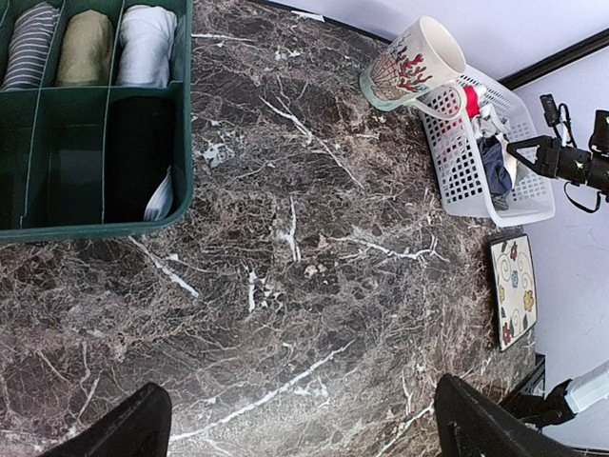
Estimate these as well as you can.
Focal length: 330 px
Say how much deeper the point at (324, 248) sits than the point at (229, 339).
6.9 centimetres
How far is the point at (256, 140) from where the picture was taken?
34.5 centimetres
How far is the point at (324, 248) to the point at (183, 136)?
20.1 centimetres
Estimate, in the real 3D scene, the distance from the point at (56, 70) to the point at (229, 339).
29.9 centimetres
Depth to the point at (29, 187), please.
17.3 centimetres
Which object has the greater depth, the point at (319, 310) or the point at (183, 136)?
the point at (319, 310)
